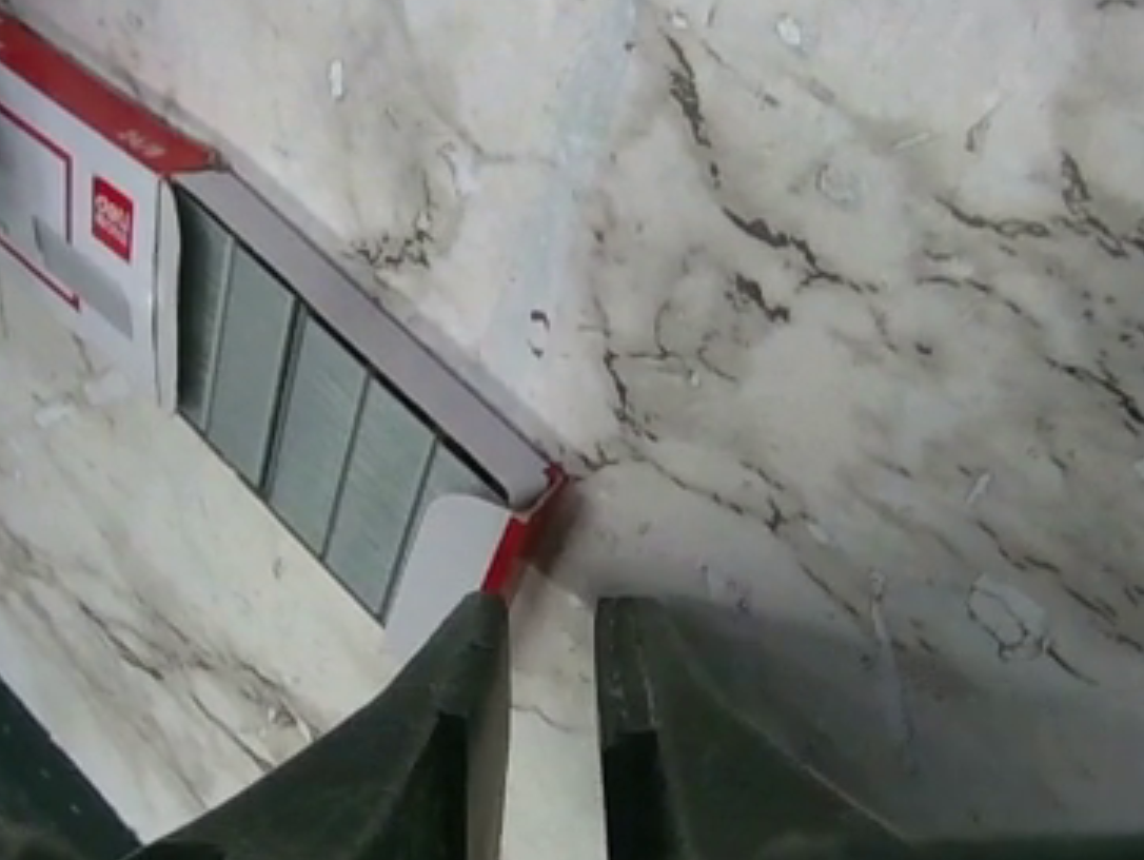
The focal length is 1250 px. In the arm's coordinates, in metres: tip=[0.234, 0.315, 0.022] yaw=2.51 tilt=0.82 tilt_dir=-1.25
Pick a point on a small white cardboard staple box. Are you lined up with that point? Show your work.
Small white cardboard staple box: at (61, 169)
Going straight down, the gripper lands at: (597, 587)
Offset right in the picture ≈ -0.093 m
Offset up in the picture ≈ 0.041 m
Picture right, in the arm's axes = (cos(yaw), sin(yaw)) = (cos(2.51), sin(2.51)) = (-0.807, 0.590)
Picture up, in the arm's axes = (-sin(yaw), cos(yaw)) = (-0.590, -0.807)
Move = offset right × picture right + offset up × picture up = -0.093 × (-0.807, 0.590) + 0.041 × (-0.590, -0.807) = (0.051, -0.088) m
Target = tip + move = (0.234, 0.315) + (0.051, -0.088) = (0.285, 0.227) m
Distance to move = √(0.051² + (-0.088)²) = 0.102 m
Lined up (within 0.02 m)? 0.102 ≥ 0.02, so no
